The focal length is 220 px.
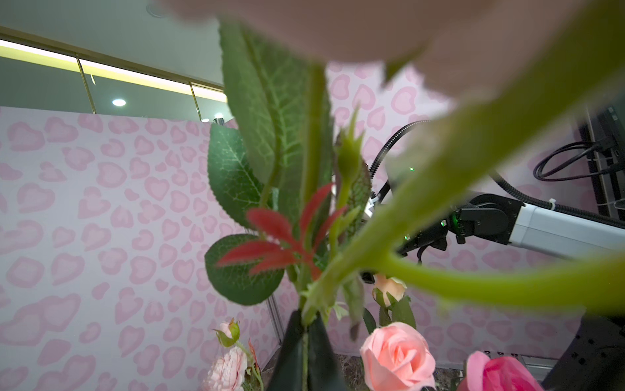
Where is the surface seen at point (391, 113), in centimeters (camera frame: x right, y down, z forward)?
(23.1, -22.7, 66.4)

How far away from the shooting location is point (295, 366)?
63 mm

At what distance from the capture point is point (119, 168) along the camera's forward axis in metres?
0.616

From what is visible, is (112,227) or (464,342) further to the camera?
(464,342)

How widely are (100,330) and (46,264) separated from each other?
18.5 cm

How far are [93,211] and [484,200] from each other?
0.836 meters

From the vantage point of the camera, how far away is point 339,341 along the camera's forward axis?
884 mm

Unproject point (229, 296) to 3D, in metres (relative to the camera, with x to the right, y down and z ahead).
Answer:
(-0.043, 0.048, 0.111)

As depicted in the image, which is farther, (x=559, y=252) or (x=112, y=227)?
(x=112, y=227)

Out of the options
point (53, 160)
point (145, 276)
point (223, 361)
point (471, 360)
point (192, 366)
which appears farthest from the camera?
point (192, 366)

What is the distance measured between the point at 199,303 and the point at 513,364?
79.6 centimetres

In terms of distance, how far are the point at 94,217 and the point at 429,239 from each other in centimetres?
76.1

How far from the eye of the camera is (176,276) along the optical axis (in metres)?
0.682

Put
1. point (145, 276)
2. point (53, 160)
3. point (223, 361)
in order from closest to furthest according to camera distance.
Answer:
point (223, 361) < point (53, 160) < point (145, 276)

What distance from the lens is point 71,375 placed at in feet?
1.503

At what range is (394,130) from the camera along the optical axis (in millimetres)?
668

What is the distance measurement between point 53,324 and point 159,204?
0.335 meters

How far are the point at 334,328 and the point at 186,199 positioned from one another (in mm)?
730

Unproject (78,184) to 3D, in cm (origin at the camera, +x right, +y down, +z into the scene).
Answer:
(-59.0, -2.6, 53.7)

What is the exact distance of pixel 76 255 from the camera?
50.6 centimetres

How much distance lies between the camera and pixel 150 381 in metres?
0.570

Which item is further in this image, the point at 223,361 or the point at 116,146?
the point at 116,146

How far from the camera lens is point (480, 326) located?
2.160ft
